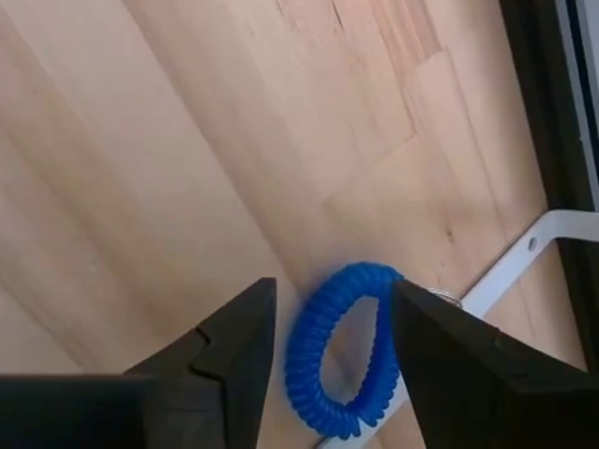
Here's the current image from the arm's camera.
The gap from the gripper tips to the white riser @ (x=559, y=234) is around 5.2in.
